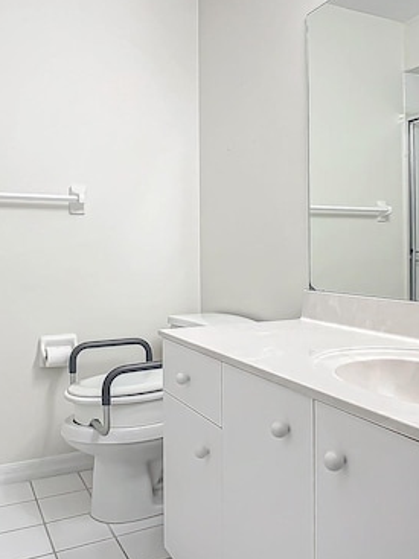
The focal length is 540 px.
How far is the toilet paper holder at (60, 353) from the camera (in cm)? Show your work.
Edges: (38, 342), (77, 342)
Actual size ≈ 16.5 cm
Apparent size = 77 − 38 = 39 px
Distance = focal length × actual size / apparent size = 540 × 16.5 / 39 = 228.5 cm
